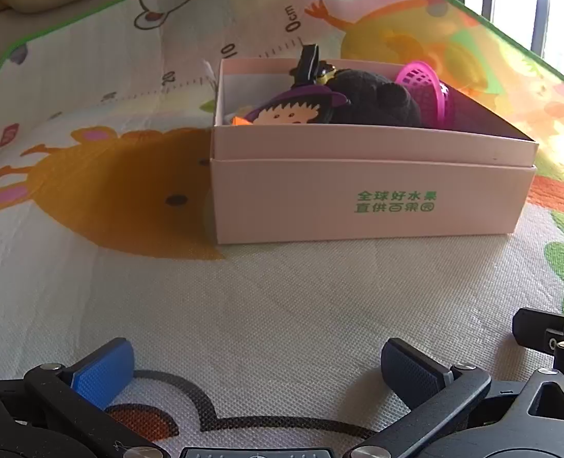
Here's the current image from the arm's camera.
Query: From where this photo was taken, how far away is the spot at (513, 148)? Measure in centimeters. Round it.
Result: 20 cm.
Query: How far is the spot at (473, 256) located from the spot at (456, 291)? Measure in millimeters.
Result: Somewhere around 37 mm.
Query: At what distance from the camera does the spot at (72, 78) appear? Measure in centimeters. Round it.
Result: It's about 57 cm away.
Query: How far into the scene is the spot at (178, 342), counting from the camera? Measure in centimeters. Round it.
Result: I'd say 16 cm.
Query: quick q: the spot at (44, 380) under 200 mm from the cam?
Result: yes
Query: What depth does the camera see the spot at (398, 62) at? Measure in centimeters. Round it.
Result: Roughly 45 cm.
